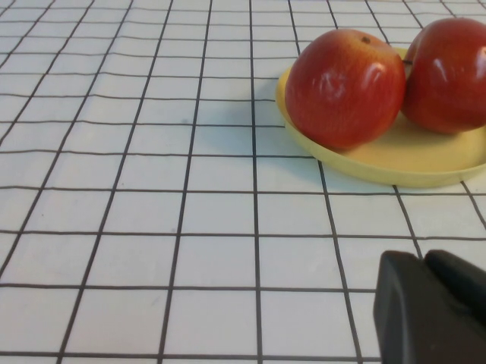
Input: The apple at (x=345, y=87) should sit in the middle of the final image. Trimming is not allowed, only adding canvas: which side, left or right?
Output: right
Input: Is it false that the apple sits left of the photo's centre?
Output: yes
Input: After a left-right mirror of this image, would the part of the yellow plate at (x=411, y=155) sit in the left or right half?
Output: left
